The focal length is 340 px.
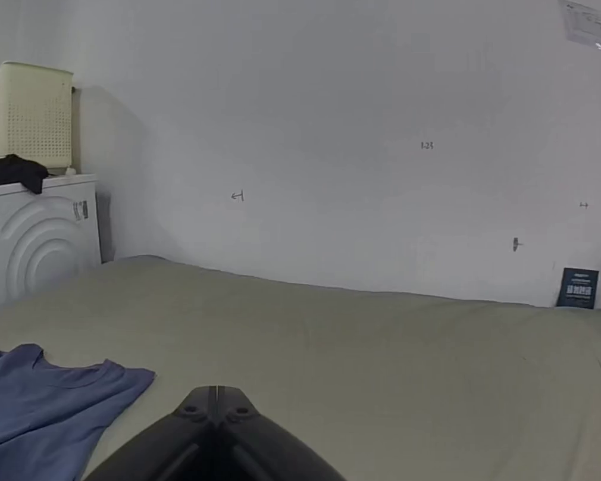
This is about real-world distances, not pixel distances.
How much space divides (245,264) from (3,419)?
37.50 inches

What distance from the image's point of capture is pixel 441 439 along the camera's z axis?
43.3cm

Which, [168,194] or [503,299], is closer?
[503,299]

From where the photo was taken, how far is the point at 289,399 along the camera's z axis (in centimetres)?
51.9

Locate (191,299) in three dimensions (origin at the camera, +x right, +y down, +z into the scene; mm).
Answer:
(-291, 163, 875)

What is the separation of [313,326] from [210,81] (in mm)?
918

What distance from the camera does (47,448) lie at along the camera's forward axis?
0.304 m

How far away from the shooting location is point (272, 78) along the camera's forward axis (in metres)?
1.074

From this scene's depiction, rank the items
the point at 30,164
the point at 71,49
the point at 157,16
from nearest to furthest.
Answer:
the point at 30,164, the point at 157,16, the point at 71,49

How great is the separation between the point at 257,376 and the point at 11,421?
0.425 m

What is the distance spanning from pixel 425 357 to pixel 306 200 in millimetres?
646

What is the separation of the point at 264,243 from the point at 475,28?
3.445ft

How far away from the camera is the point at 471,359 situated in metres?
0.653

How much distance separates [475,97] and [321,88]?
1.666 ft

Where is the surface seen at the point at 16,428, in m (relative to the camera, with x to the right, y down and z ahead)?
(-0.385, 0.277, 0.310)

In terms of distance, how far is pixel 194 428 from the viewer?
0.252ft

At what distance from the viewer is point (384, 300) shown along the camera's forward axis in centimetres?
96.6

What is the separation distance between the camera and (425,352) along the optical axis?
685mm

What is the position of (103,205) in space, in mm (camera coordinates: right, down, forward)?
(-873, -161, 1326)

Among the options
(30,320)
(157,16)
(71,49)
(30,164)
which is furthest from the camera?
(71,49)

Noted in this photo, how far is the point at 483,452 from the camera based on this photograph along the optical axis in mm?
398

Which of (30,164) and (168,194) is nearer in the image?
(30,164)

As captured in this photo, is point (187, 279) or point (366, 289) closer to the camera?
point (187, 279)
